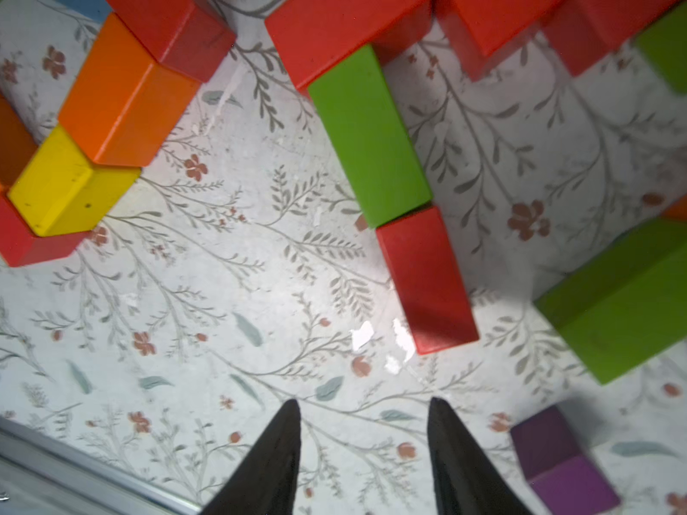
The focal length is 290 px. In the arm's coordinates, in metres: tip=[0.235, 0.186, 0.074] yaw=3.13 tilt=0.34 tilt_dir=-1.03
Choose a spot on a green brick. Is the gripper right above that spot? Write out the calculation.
Green brick: at (369, 138)
Going straight down, the gripper lands at: (393, 328)
Offset right in the image ≈ -0.008 m
Offset up in the image ≈ 0.088 m
Image right, in the arm's axes = (cos(yaw), sin(yaw)) = (cos(3.13), sin(3.13)) = (-1.000, 0.012)
Image up, in the arm's axes = (-sin(yaw), cos(yaw)) = (-0.012, -1.000)
Move = offset right × image right + offset up × image up = -0.008 × (-1.000, 0.012) + 0.088 × (-0.012, -1.000) = (0.007, -0.088) m
Target = tip + move = (0.235, 0.186) + (0.007, -0.088) = (0.242, 0.098) m
Distance to move = √(0.007² + (-0.088)²) = 0.088 m
Lined up (within 0.02 m)? 0.088 ≥ 0.02, so no
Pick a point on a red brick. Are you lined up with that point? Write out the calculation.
Red brick: at (427, 277)
Going straight down, the gripper lands at: (393, 328)
Offset right in the image ≈ 0.018 m
Offset up in the image ≈ 0.035 m
Image right, in the arm's axes = (cos(yaw), sin(yaw)) = (cos(3.13), sin(3.13)) = (-1.000, 0.012)
Image up, in the arm's axes = (-sin(yaw), cos(yaw)) = (-0.012, -1.000)
Move = offset right × image right + offset up × image up = 0.018 × (-1.000, 0.012) + 0.035 × (-0.012, -1.000) = (-0.018, -0.035) m
Target = tip + move = (0.235, 0.186) + (-0.018, -0.035) = (0.217, 0.151) m
Distance to move = √((-0.018)² + (-0.035)²) = 0.039 m
Lined up (within 0.02 m)? 0.039 ≥ 0.02, so no
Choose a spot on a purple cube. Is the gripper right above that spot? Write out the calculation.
Purple cube: at (563, 464)
Going straight down, the gripper lands at: (393, 328)
Offset right in the image ≈ 0.079 m
Offset up in the image ≈ -0.041 m
Image right, in the arm's axes = (cos(yaw), sin(yaw)) = (cos(3.13), sin(3.13)) = (-1.000, 0.012)
Image up, in the arm's axes = (-sin(yaw), cos(yaw)) = (-0.012, -1.000)
Move = offset right × image right + offset up × image up = 0.079 × (-1.000, 0.012) + (-0.041) × (-0.012, -1.000) = (-0.079, 0.042) m
Target = tip + move = (0.235, 0.186) + (-0.079, 0.042) = (0.156, 0.228) m
Distance to move = √((-0.079)² + 0.042²) = 0.089 m
Lined up (within 0.02 m)? 0.089 ≥ 0.02, so no
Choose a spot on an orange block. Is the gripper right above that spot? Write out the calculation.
Orange block: at (125, 93)
Going straight down, the gripper lands at: (393, 328)
Offset right in the image ≈ -0.122 m
Offset up in the image ≈ 0.110 m
Image right, in the arm's axes = (cos(yaw), sin(yaw)) = (cos(3.13), sin(3.13)) = (-1.000, 0.012)
Image up, in the arm's axes = (-sin(yaw), cos(yaw)) = (-0.012, -1.000)
Move = offset right × image right + offset up × image up = -0.122 × (-1.000, 0.012) + 0.110 × (-0.012, -1.000) = (0.121, -0.111) m
Target = tip + move = (0.235, 0.186) + (0.121, -0.111) = (0.356, 0.075) m
Distance to move = √(0.121² + (-0.111)²) = 0.164 m
Lined up (within 0.02 m)? 0.164 ≥ 0.02, so no
